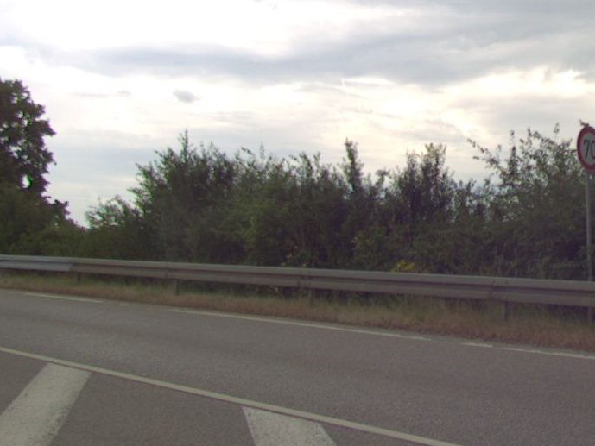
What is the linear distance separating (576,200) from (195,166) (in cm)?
1102

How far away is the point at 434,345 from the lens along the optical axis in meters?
10.2

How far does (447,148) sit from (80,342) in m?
7.94

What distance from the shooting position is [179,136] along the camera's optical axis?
818 inches

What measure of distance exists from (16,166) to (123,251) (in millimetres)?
22930

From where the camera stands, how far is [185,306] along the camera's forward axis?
15775 mm

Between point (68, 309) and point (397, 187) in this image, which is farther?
point (397, 187)

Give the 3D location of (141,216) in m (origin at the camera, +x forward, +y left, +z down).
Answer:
(22.11, 3.74, -0.17)

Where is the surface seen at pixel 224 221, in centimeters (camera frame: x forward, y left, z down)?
(1876, 146, -3)

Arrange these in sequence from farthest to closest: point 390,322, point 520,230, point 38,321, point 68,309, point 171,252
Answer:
point 171,252, point 68,309, point 38,321, point 520,230, point 390,322

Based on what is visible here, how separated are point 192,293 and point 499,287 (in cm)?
888

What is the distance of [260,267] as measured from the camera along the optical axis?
1799 centimetres

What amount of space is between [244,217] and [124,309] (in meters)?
3.18

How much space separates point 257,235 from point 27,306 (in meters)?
4.37

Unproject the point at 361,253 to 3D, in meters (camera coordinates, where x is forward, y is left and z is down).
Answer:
(16.60, -1.25, 0.56)

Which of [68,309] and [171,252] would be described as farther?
[171,252]

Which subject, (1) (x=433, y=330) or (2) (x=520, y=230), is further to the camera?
(2) (x=520, y=230)

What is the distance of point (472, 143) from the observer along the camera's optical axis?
14242mm

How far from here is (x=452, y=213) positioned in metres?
16.1

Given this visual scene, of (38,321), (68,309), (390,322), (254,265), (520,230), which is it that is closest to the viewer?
(390,322)

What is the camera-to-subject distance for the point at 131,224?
74.2ft

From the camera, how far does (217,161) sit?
21.2 meters

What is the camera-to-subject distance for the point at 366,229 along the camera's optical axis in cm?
1632
